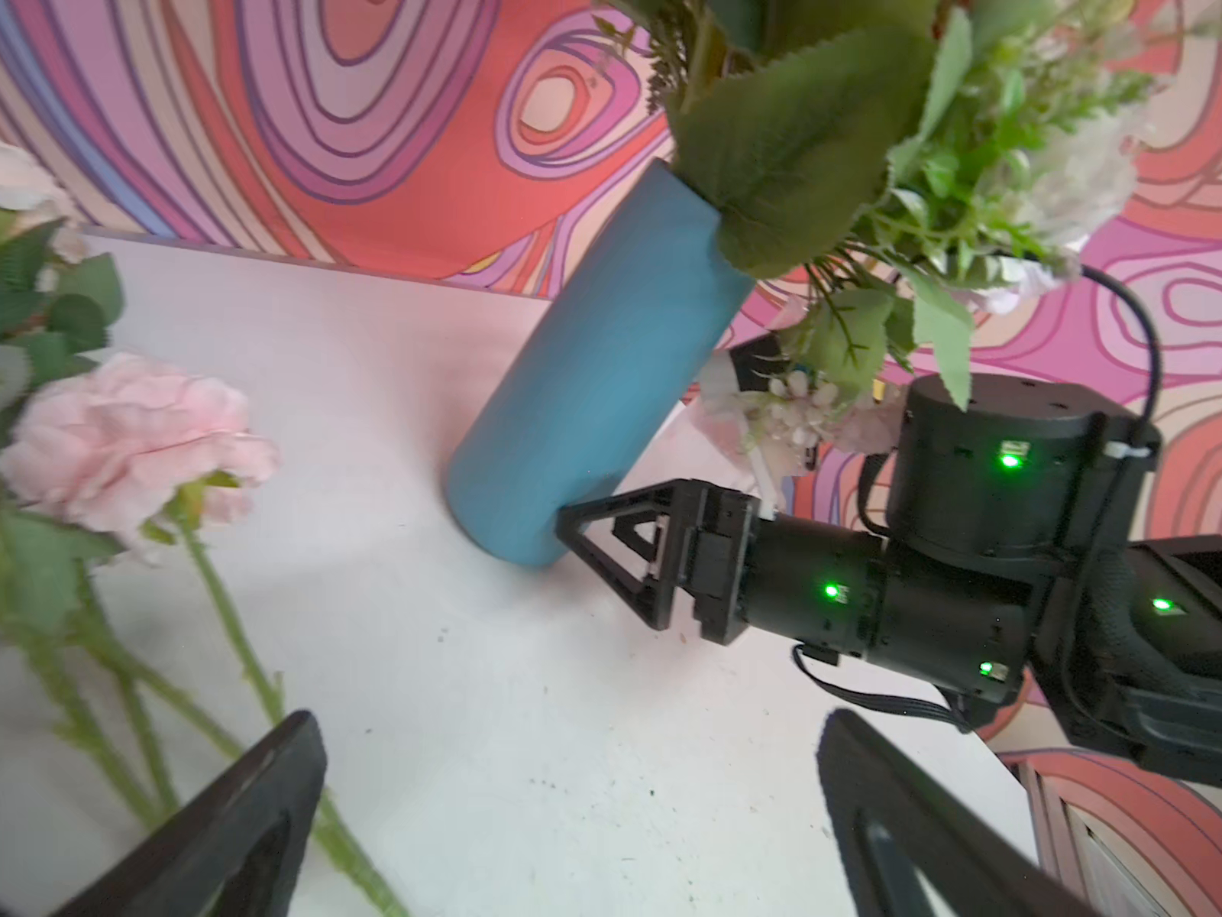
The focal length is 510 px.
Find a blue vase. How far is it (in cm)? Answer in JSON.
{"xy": [624, 338], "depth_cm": 23.9}
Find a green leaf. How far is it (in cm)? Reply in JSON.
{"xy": [787, 135], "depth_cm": 17.4}
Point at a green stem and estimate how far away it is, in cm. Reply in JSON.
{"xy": [135, 711], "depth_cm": 17.1}
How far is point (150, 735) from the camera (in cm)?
16.9
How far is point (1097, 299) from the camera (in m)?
0.48
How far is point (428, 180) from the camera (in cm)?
47.4
